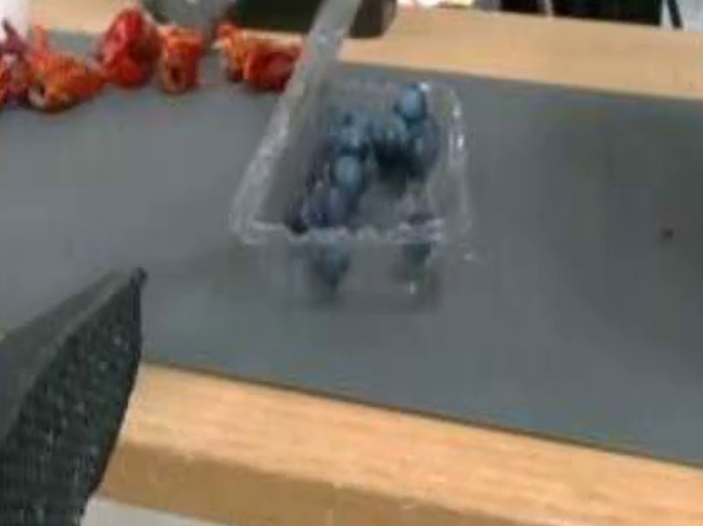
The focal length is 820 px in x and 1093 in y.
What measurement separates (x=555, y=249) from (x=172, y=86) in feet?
1.065

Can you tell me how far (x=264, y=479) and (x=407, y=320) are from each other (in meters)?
0.100

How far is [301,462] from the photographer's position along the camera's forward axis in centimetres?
28.7

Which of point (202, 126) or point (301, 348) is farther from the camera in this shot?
point (202, 126)

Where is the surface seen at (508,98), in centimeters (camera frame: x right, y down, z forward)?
(12.0, -9.4, 61.8)

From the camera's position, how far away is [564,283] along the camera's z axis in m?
0.386

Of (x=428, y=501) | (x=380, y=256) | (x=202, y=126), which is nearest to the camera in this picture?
(x=428, y=501)

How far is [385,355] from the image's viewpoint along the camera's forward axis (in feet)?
1.103

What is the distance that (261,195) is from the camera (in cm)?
38.2

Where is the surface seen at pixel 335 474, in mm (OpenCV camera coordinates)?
(-5, 55, 282)

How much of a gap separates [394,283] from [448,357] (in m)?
0.046

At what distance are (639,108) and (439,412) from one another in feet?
1.235

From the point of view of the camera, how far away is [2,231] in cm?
42.9

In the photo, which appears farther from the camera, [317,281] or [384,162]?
[384,162]

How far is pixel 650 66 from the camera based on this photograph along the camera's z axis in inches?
28.07

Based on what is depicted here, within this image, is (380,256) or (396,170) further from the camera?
(396,170)

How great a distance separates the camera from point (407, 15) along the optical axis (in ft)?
2.791

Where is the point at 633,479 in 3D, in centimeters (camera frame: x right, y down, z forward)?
(9.7, 5.6, 27.4)

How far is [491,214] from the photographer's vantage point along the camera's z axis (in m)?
0.450

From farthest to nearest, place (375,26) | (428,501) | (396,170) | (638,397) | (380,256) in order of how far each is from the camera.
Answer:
1. (375,26)
2. (396,170)
3. (380,256)
4. (638,397)
5. (428,501)

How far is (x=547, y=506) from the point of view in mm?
267

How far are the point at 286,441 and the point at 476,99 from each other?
1.214ft

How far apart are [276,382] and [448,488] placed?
0.082 meters
